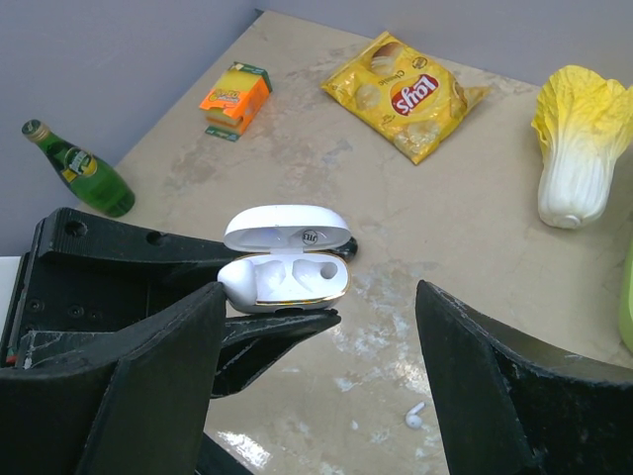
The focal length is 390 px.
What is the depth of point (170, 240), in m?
0.18
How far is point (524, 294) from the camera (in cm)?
48.7
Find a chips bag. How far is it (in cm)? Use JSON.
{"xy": [392, 86], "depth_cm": 64.1}
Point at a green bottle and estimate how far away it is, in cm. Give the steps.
Position in the image: (89, 177)
Edges: (22, 127), (130, 209)
Apparent size = √((130 − 22)² + (209 − 127)²) = 136 px
Physical size ≈ 18.7 cm
Distance = focal length × physical size / apparent size = 390 × 18.7 / 136 = 53.6 cm
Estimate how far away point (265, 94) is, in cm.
70.0
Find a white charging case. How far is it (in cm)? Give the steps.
Position in the image: (284, 272)
Edges: (284, 205), (284, 308)
Apparent size = 308 − 205 = 103 px
Physical size ≈ 4.2 cm
Distance = focal length × physical size / apparent size = 390 × 4.2 / 103 = 15.9 cm
